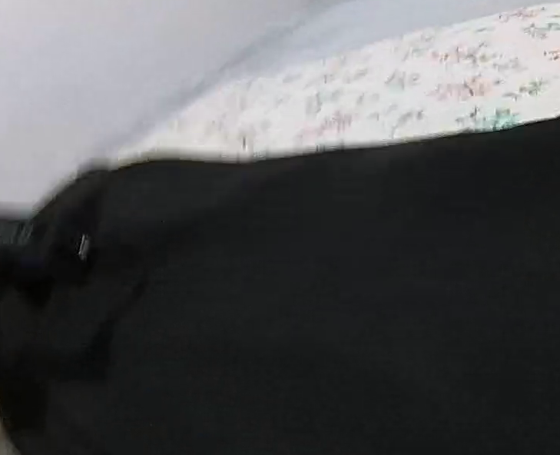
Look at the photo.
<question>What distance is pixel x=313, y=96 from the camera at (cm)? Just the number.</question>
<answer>51.3</answer>
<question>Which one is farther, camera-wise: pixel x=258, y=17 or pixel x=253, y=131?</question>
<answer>pixel x=258, y=17</answer>
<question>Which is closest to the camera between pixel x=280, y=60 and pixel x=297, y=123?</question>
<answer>pixel x=297, y=123</answer>
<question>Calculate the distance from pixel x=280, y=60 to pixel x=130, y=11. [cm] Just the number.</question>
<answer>108.7</answer>
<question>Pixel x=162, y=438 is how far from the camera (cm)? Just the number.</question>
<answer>18.3</answer>
